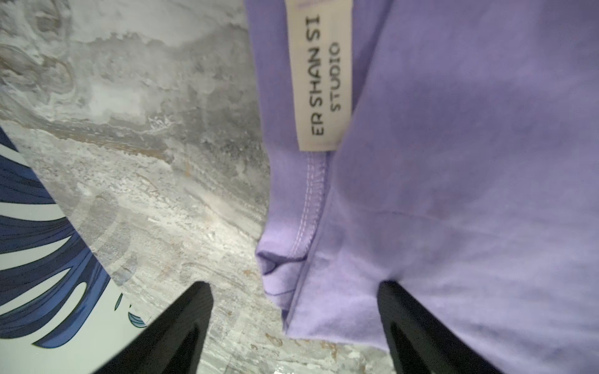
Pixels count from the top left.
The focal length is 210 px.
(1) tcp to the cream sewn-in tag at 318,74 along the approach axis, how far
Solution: 0.9 cm
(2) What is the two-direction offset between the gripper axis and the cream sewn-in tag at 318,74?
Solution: right: 0.7 cm, up: 8.5 cm
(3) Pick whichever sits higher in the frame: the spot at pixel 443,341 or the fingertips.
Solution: the fingertips
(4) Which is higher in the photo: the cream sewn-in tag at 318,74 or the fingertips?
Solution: the cream sewn-in tag at 318,74
